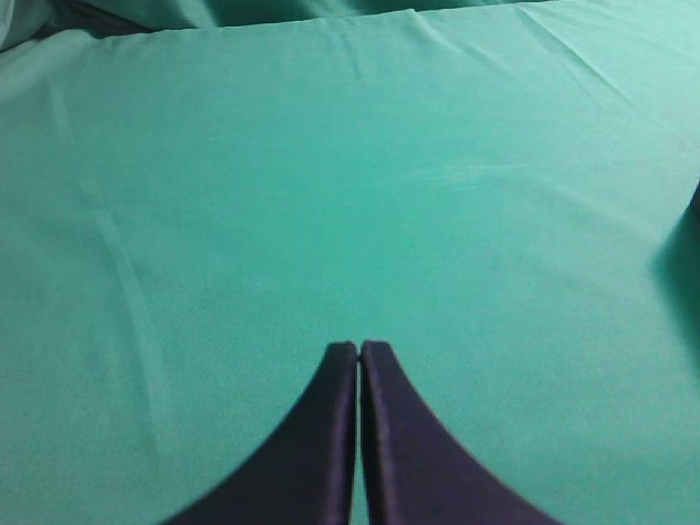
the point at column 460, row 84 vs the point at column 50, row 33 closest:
the point at column 460, row 84
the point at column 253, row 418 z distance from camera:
26.2 cm
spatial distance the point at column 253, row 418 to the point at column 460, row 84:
33.8 cm
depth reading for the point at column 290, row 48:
51.8 cm
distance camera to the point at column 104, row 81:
48.2 cm
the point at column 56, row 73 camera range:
49.1 cm
